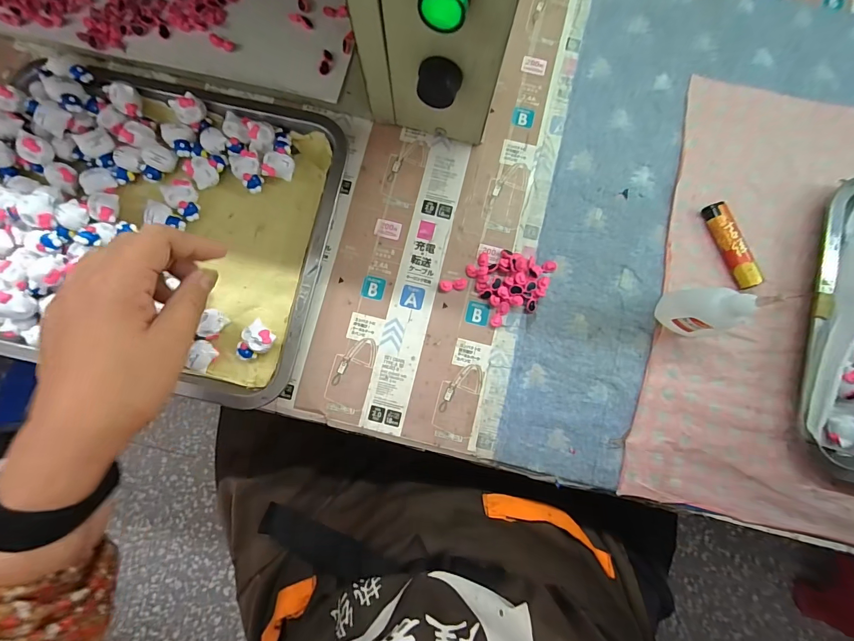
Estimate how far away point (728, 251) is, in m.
0.339
